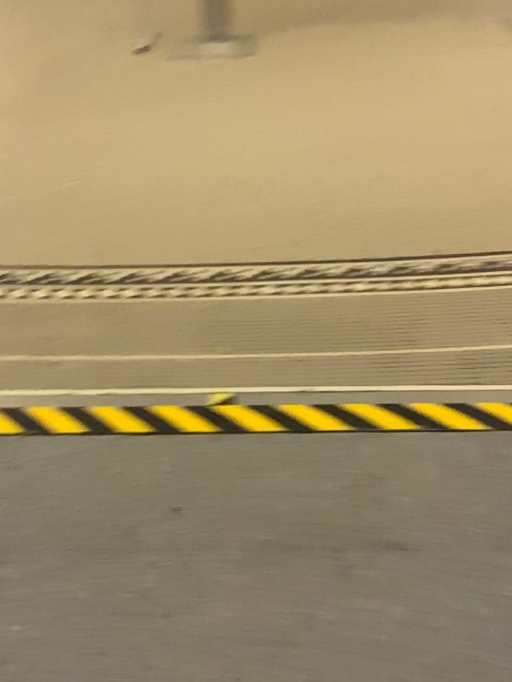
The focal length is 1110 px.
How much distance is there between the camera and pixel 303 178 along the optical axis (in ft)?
11.9

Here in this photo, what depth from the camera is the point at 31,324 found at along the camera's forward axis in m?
2.84

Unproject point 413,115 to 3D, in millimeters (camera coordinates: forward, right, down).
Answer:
(4180, 598, -858)

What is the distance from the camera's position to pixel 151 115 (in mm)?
4311

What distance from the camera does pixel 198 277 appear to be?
9.96 ft

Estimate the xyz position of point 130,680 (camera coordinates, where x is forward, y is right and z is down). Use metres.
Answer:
(1.79, -0.20, 0.53)

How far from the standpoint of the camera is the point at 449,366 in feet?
8.45

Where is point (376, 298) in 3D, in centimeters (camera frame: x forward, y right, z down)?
(288, 31, -11)

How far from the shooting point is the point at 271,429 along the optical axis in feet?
7.81

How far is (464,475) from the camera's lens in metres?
2.21

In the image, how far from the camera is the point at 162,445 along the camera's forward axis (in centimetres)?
235

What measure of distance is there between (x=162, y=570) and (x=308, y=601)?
0.27 meters

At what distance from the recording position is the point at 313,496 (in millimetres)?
2176

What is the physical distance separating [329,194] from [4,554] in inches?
71.7
